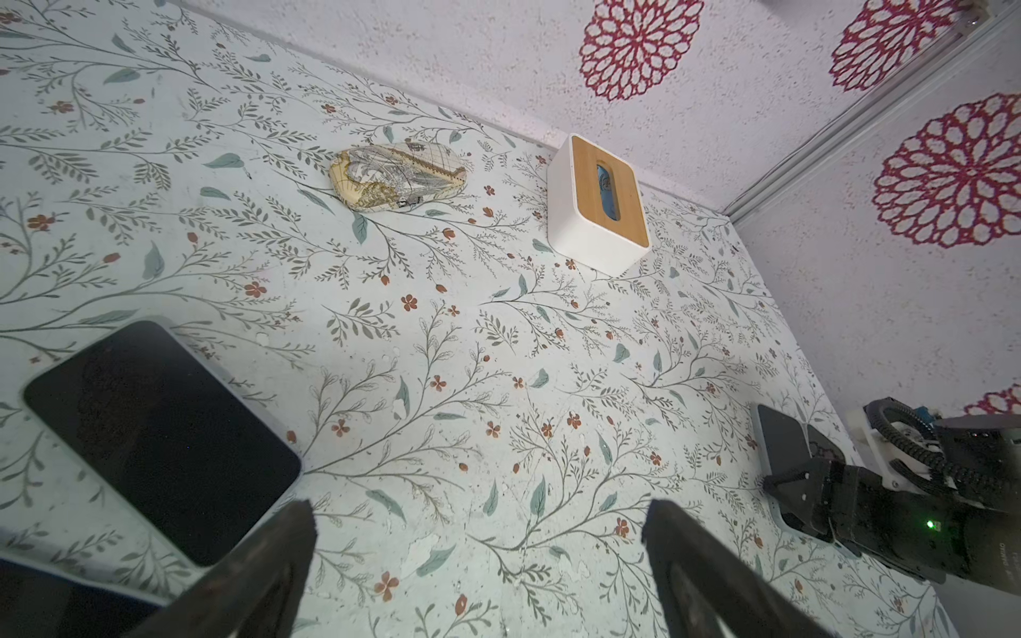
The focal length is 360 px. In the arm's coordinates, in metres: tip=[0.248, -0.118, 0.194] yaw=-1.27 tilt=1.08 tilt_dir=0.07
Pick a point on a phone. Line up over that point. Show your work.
Phone: at (168, 437)
Going straight down, the gripper lands at: (363, 545)
Error right in the image ~ -0.125 m
Error up in the image ~ 0.051 m
Image right, in the arm's axes = (cos(yaw), sin(yaw)) = (cos(-1.27), sin(-1.27)) = (0.296, -0.955)
Image up, in the arm's axes = (-sin(yaw), cos(yaw)) = (0.955, 0.296)
Move = error right * image right + error up * image up = -0.125 * (0.296, -0.955) + 0.051 * (0.955, 0.296) = (0.012, 0.134) m
Target = tip + move = (0.248, -0.118) + (0.012, 0.134) = (0.260, 0.016) m
Distance to move = sqrt(0.012**2 + 0.134**2) = 0.135 m
Lined up to begin with (within 0.02 m)? 0.135 >= 0.02, so no
